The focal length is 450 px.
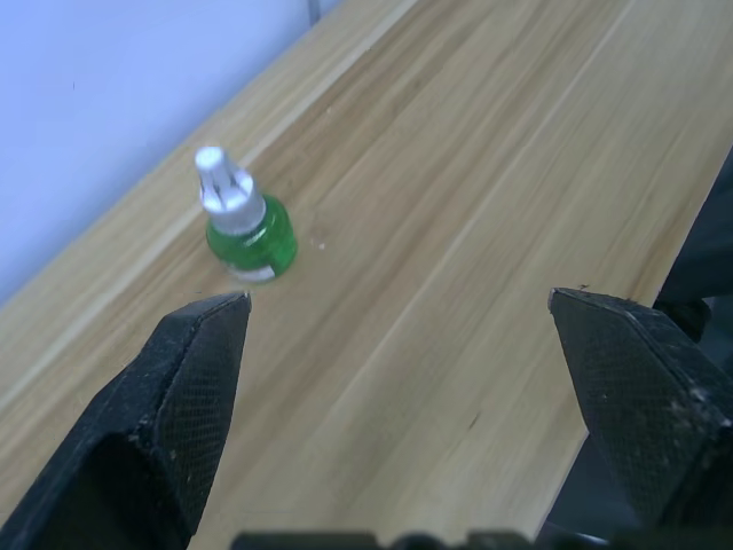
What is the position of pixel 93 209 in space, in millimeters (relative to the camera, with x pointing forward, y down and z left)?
(290, -39, 172)

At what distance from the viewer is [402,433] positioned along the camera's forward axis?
0.21 meters

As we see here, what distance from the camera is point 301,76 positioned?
1.104 feet

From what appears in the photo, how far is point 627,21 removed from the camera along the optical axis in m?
0.33

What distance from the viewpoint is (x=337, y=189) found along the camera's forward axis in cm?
28.2

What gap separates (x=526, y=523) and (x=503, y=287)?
0.11 meters

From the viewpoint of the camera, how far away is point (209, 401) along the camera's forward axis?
77 millimetres

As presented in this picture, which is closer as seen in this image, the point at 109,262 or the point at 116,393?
the point at 116,393

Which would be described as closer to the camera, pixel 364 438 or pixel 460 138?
pixel 364 438

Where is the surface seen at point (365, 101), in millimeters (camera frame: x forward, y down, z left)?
(316, -118, -3)

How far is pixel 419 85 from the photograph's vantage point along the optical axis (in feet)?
1.05

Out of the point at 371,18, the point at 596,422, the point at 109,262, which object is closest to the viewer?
the point at 596,422

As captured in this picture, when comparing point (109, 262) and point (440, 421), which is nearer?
point (440, 421)

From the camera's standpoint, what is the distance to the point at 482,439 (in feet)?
0.68

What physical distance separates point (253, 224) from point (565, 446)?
6.93 inches

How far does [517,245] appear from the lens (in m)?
0.25

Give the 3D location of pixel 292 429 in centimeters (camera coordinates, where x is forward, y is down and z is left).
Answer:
(21.8, 7.6, 3.3)

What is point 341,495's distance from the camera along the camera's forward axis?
20.3 cm

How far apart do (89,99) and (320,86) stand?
148mm

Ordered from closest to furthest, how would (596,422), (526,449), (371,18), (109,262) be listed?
1. (596,422)
2. (526,449)
3. (109,262)
4. (371,18)

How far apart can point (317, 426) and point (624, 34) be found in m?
0.34

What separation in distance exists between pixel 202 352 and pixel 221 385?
1.2 centimetres

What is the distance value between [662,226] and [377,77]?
20.9cm
